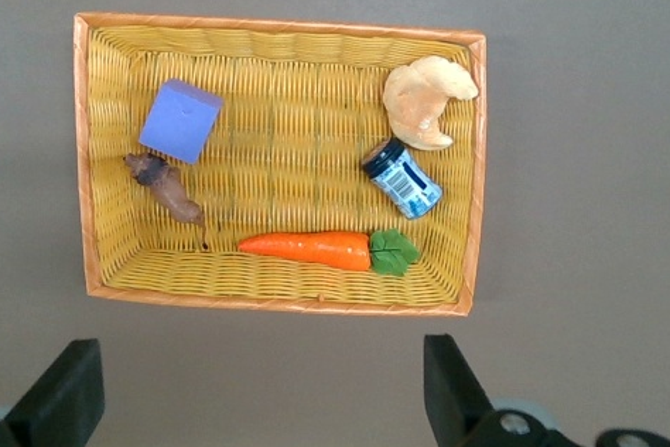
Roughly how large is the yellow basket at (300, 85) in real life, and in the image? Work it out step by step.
Physical size ~ 39.0 cm
Edges: (78, 157), (484, 174)
Size in the image = sqrt((484 - 78)**2 + (174 - 157)**2) = 406 px
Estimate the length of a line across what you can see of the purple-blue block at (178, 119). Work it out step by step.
Physical size ~ 5.8 cm
Edges: (151, 108), (208, 132)
Size in the image = sqrt((208 - 151)**2 + (132 - 108)**2) = 62 px
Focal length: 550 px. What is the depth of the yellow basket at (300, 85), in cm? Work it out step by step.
Distance from the camera = focal length * physical size / size in the image = 550 * 39.0 / 406 = 52.8 cm
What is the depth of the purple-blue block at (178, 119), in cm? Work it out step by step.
Distance from the camera = focal length * physical size / size in the image = 550 * 5.8 / 62 = 51.5 cm
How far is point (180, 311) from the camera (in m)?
0.61
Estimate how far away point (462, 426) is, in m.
0.11
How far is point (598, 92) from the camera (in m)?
0.58
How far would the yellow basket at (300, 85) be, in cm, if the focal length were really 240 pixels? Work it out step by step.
Distance from the camera = focal length * physical size / size in the image = 240 * 39.0 / 406 = 23.1 cm
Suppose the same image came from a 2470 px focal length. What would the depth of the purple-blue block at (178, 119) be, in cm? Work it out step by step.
Distance from the camera = focal length * physical size / size in the image = 2470 * 5.8 / 62 = 231.1 cm
